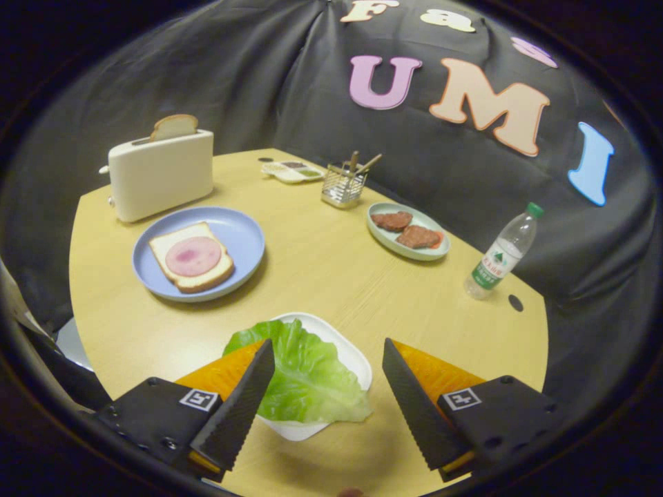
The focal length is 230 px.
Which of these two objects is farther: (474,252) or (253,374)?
(474,252)

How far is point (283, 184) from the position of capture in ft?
1.92

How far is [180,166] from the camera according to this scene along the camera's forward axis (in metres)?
0.34

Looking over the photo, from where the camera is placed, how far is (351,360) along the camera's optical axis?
0.778 ft

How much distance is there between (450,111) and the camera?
53.2cm

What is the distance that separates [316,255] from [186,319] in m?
0.24

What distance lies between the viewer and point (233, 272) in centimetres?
29.9

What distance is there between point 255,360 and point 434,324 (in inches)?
12.05

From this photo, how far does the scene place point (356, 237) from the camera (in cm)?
46.2

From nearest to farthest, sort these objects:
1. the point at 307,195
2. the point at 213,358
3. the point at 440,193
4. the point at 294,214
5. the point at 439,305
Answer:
the point at 213,358
the point at 439,305
the point at 294,214
the point at 307,195
the point at 440,193

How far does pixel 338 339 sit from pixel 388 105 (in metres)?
0.86

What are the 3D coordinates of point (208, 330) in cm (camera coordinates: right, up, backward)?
(-15.2, -11.4, -23.1)

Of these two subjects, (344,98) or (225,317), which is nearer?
(225,317)

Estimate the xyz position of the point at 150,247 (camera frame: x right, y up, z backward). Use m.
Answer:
(-0.281, 0.006, -0.270)

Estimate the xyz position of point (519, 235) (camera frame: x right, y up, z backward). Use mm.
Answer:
(317, 31, -286)

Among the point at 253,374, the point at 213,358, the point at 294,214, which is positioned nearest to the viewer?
the point at 253,374

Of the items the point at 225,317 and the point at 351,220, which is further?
the point at 351,220

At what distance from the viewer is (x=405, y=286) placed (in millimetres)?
377

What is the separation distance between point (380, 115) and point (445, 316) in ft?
2.62

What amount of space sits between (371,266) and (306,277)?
4.82 inches

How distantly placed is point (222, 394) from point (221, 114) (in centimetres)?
110.7

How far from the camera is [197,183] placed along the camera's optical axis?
1.315 ft

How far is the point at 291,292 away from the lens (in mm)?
319
